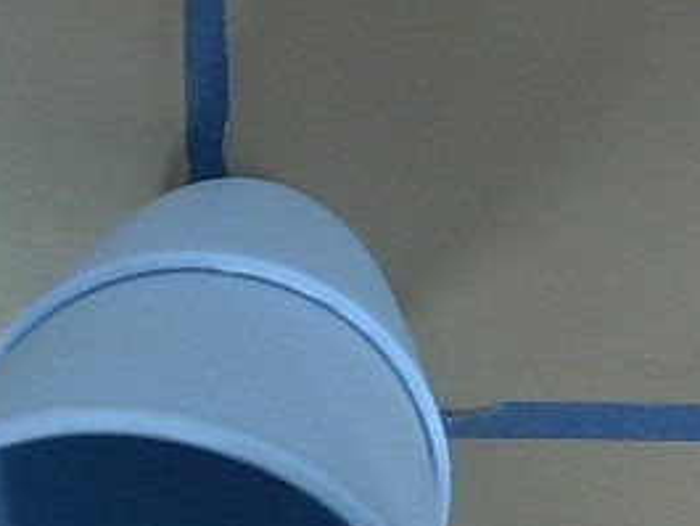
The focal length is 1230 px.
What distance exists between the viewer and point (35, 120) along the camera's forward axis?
281 millimetres

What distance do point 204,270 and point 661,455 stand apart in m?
0.161

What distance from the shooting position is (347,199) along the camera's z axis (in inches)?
11.20

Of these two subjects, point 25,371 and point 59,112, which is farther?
point 59,112

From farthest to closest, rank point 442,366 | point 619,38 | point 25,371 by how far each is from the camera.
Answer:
point 442,366 → point 619,38 → point 25,371

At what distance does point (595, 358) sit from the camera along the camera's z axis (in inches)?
11.59

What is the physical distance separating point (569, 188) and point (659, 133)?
0.024m

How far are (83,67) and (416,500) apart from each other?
0.152 meters

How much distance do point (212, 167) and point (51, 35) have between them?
0.046 meters

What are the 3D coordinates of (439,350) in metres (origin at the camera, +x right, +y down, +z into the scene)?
(0.022, 0.021, 0.294)

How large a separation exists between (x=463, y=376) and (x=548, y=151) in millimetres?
58

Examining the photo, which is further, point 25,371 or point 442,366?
point 442,366

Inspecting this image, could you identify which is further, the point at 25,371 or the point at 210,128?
the point at 210,128

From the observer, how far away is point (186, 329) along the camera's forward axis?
15.8 centimetres

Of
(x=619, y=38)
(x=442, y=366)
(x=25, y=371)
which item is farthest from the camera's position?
(x=442, y=366)

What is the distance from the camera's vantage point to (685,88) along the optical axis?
276 millimetres

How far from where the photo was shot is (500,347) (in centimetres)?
29.4

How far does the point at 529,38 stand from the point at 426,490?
13.0 centimetres

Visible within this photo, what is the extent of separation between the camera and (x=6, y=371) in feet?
0.531

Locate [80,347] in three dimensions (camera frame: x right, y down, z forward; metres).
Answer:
(-0.034, 0.011, 0.153)

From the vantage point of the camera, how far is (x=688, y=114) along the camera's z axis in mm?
278

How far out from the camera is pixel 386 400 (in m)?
0.185

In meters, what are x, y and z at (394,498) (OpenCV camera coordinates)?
(0.006, 0.030, 0.155)
